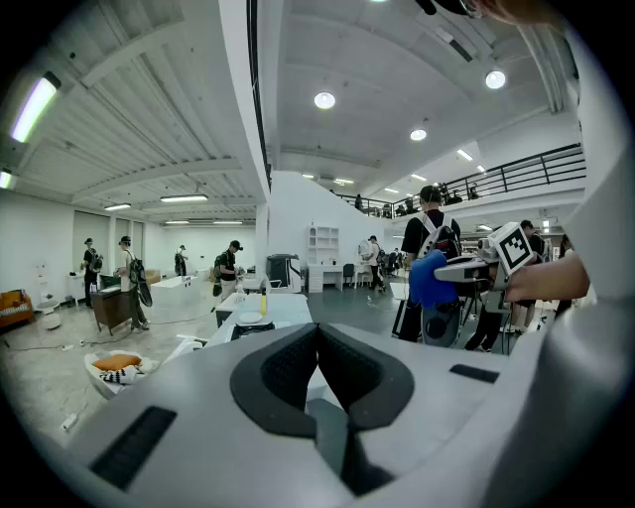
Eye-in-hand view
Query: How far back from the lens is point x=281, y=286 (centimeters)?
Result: 305.5 cm
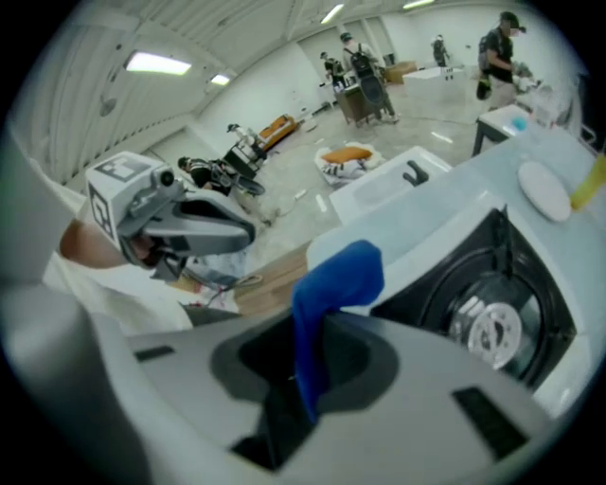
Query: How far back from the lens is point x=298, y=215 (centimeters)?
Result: 205.2 cm
